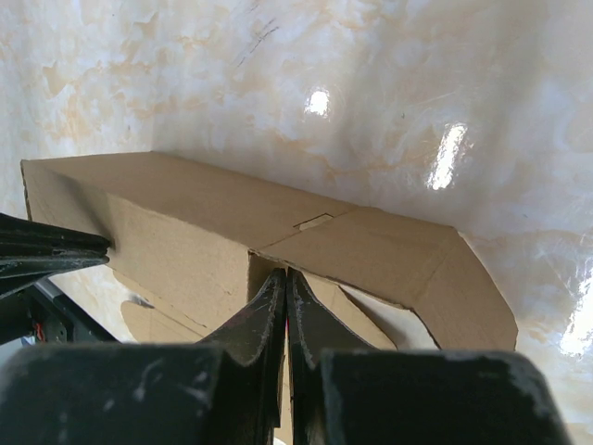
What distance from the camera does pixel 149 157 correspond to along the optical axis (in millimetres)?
257

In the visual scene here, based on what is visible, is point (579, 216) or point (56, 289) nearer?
point (579, 216)

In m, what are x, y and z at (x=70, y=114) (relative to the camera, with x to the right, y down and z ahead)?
(-0.212, -0.104, 0.337)

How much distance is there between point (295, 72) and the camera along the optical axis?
0.663ft

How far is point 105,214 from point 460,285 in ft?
0.543

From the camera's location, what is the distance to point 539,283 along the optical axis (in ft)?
0.523

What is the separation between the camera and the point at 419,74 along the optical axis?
168 mm

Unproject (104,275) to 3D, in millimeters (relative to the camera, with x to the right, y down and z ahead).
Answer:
(-197, 51, 369)

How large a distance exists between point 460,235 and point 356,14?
0.391ft

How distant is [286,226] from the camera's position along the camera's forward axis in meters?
0.152

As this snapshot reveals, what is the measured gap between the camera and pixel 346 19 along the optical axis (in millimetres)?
180

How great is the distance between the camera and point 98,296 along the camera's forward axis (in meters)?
0.387

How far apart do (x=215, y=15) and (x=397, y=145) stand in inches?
5.58

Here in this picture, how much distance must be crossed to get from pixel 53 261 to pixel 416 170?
0.591 feet

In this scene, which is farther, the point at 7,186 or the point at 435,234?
the point at 7,186

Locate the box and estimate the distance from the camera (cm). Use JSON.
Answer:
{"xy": [186, 205], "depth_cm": 16.4}

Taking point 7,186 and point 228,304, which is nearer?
point 228,304

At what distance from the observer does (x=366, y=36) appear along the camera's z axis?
0.581 ft
